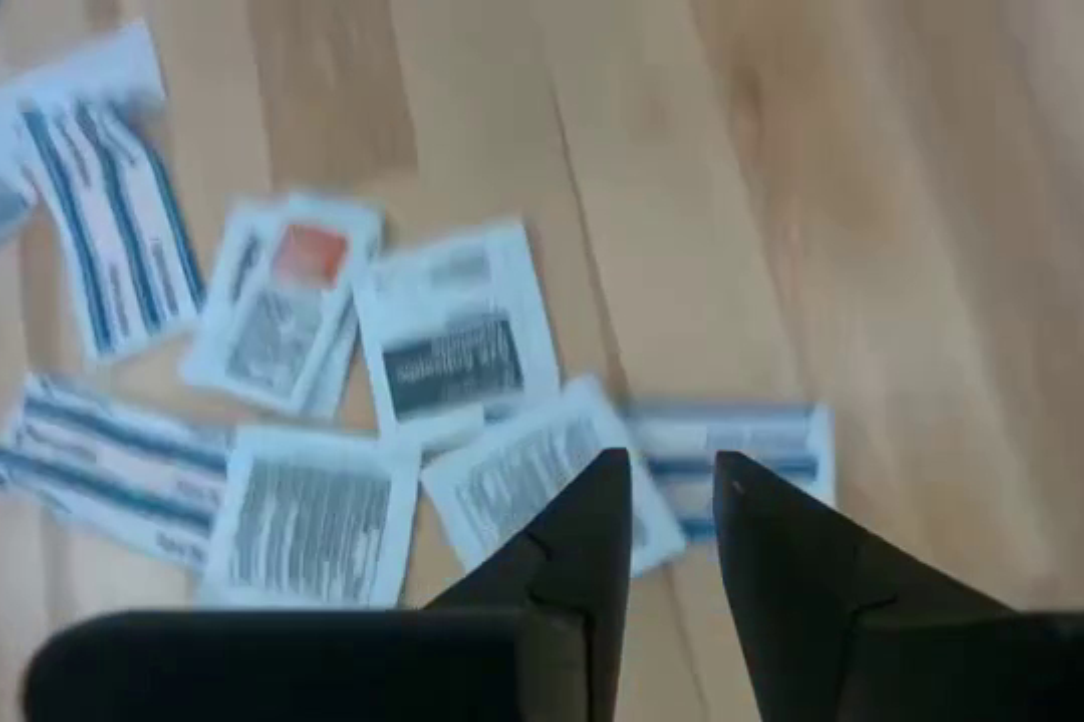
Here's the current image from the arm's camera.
1. On a mirror-reversed display of this view, which side of the blue-striped fabric bandage packet at x=117, y=464 would the white packet at x=456, y=333 show up on, left or right?
left
2. Would the claim 'the white packet at x=456, y=333 sits to the left of the blue-striped fabric bandage packet at x=117, y=464 from the camera's view' be accurate?
no
